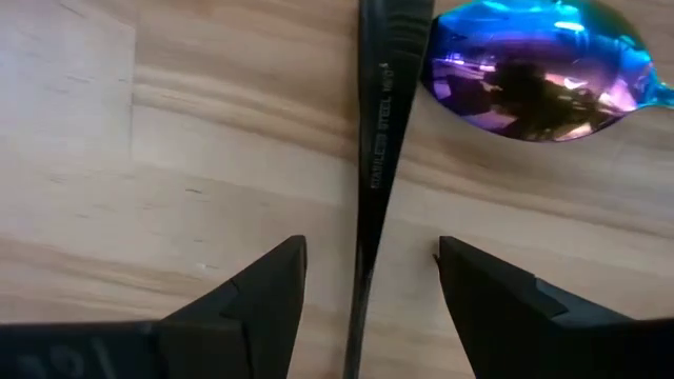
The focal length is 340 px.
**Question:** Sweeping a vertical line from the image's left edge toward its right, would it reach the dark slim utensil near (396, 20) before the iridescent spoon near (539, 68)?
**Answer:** Yes.

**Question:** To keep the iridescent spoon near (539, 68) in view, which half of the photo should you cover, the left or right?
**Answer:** Left.

